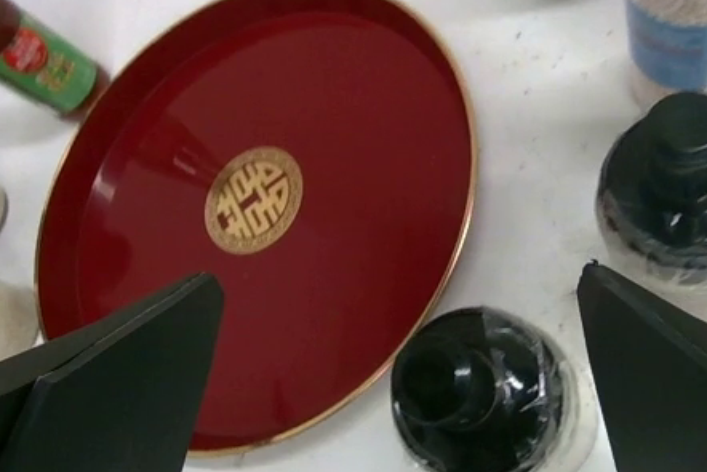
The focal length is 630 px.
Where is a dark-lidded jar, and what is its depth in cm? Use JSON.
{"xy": [491, 408], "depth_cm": 19.2}
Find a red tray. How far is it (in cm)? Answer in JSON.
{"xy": [282, 149], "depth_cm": 40.2}
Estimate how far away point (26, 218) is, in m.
0.466
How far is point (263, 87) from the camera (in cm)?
42.8
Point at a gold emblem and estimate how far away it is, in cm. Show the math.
Position in the image: (253, 197)
Endpoints: (214, 241), (295, 160)
Span in pixels = √((295 - 214)² + (241 - 160)²) = 115 px
Real span ≈ 7.2 cm
Distance from the camera = focal length × real span / span in pixels = 630 × 7.2 / 115 = 39.4 cm
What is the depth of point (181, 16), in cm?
48.8
